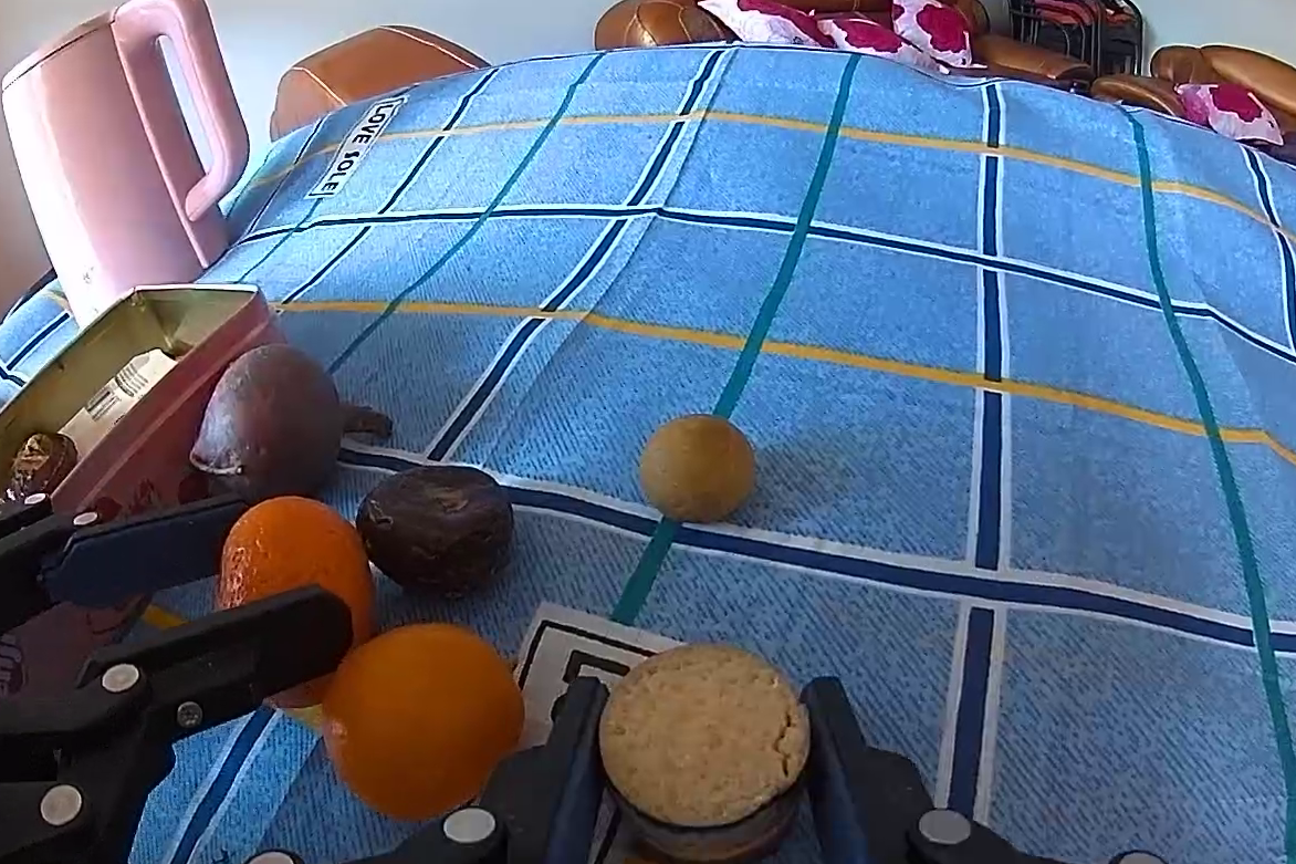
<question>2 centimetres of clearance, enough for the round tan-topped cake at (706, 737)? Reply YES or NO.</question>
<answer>NO</answer>
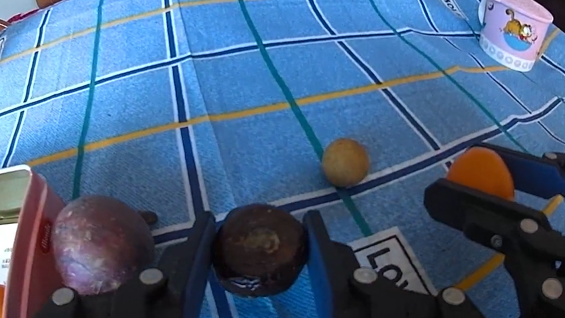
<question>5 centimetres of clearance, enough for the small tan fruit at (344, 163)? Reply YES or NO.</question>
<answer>YES</answer>
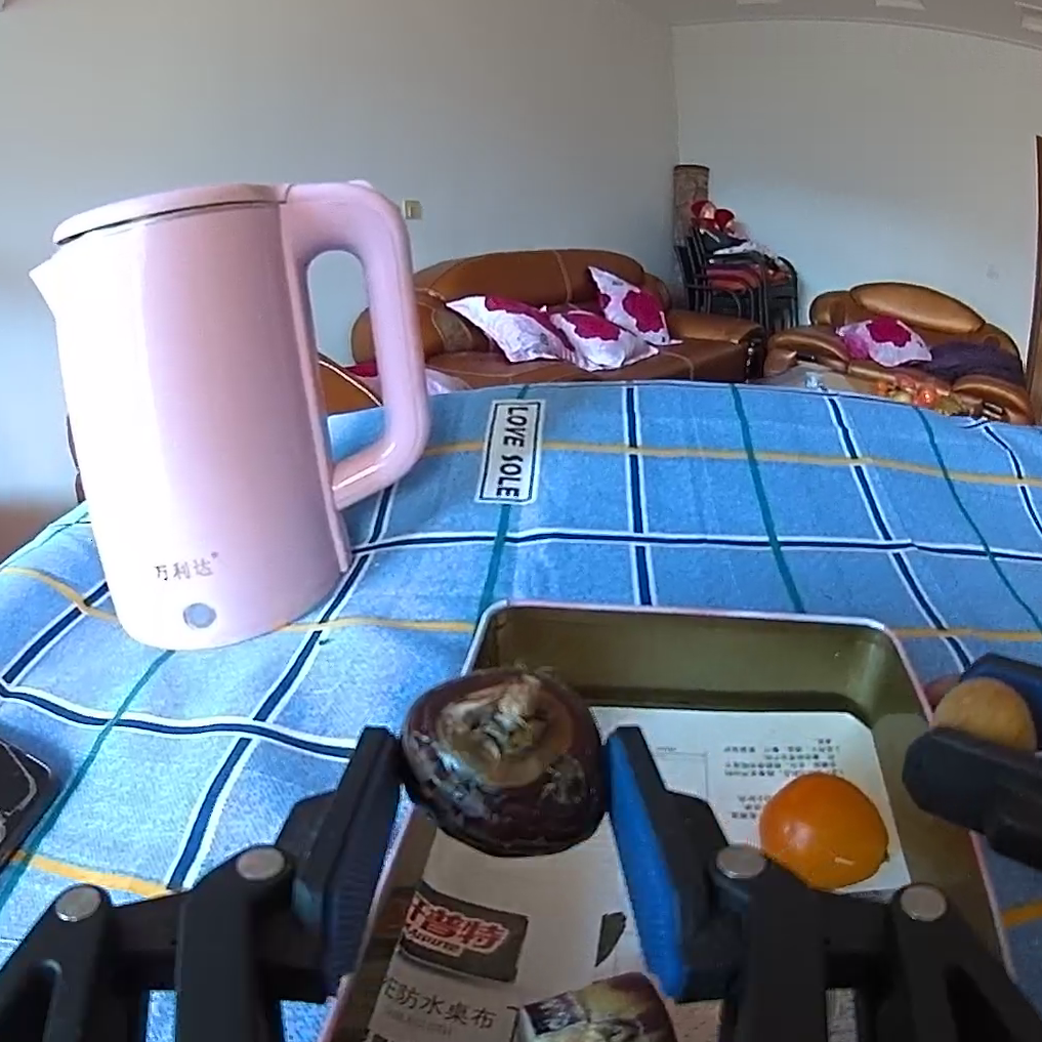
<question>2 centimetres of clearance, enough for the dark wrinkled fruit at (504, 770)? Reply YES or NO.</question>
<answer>NO</answer>
